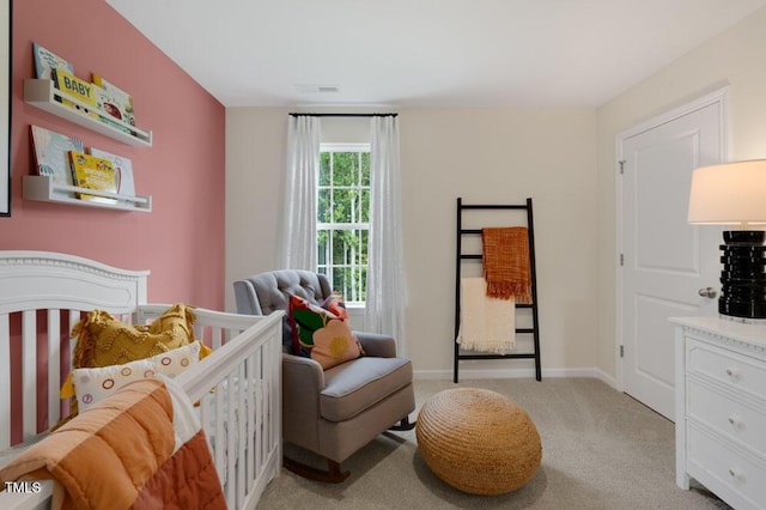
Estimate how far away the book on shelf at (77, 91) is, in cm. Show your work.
Opposite edges: (51, 80), (97, 101)
Real size ≈ 21.4 cm
Size in pixels = √((97 - 51)² + (101 - 80)²) = 51 px
Focal length ≈ 380 px
Depth = focal length · real size / size in pixels = 380 · 21.4 / 51 = 159.5 cm
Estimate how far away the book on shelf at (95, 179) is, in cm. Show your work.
Opposite edges: (91, 154), (91, 201)
Real size ≈ 21.3 cm
Size in pixels = 201 - 154 = 47 px
Depth = focal length · real size / size in pixels = 380 · 21.3 / 47 = 172.2 cm
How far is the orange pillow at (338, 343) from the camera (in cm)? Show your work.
Opposite edges: (310, 357), (356, 337)
Real size ≈ 28.1 cm
Size in pixels = √((356 - 310)² + (357 - 337)²) = 50 px
Depth = focal length · real size / size in pixels = 380 · 28.1 / 50 = 213.6 cm
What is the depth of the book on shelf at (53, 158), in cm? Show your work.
Opposite edges: (29, 133), (83, 150)
Real size ≈ 22.9 cm
Size in pixels = √((83 - 29)² + (150 - 133)²) = 57 px
Depth = focal length · real size / size in pixels = 380 · 22.9 / 57 = 152.7 cm
